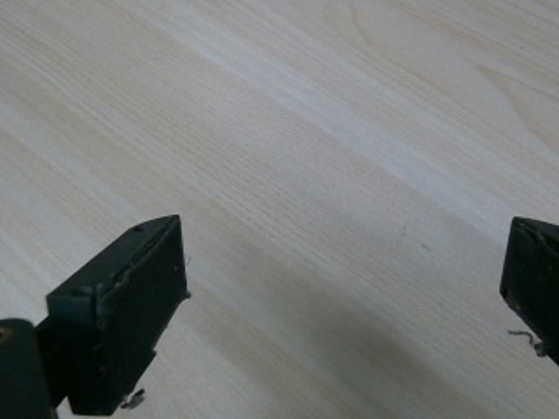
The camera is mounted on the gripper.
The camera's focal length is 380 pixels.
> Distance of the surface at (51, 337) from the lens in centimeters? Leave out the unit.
6.6
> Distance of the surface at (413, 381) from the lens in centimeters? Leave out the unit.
12.9
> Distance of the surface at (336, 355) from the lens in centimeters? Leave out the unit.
13.4
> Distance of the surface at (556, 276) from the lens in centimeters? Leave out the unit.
7.1
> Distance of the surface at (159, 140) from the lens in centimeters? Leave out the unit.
16.8
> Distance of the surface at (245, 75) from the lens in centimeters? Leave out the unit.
17.5
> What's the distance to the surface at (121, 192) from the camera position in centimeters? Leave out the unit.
16.1
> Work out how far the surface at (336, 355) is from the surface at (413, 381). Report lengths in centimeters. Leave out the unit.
2.8
